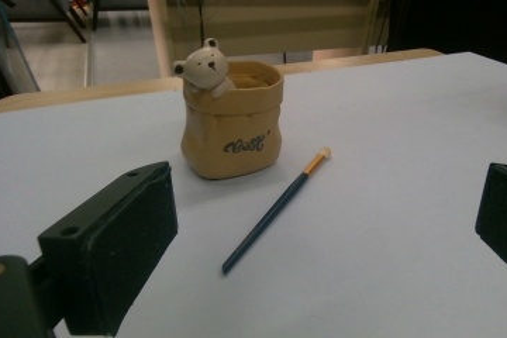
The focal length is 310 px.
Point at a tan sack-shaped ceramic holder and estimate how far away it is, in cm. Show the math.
Pixel: (233, 120)
Edges: (227, 57), (238, 175)
Size in the image = sqrt((238 - 227)^2 + (175 - 57)^2) = 119 px
Actual size: about 9.2 cm
Distance = focal length * actual size / size in the image = 310 * 9.2 / 119 = 24.0 cm
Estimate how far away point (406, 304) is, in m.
0.177
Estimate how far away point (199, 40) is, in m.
1.484
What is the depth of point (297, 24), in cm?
166.3
